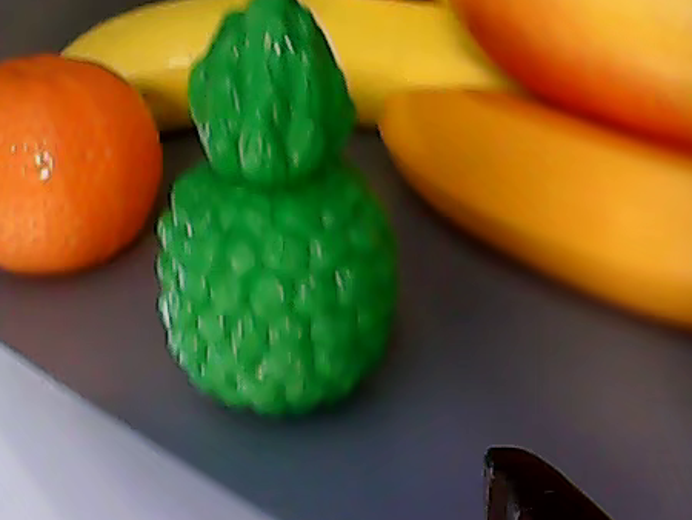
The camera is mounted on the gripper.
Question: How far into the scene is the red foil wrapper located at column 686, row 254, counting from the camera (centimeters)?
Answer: not in the image

Question: Depth check: which is nearer the camera, the spot at column 474, row 465 or the orange located at column 54, row 162?
Answer: the spot at column 474, row 465

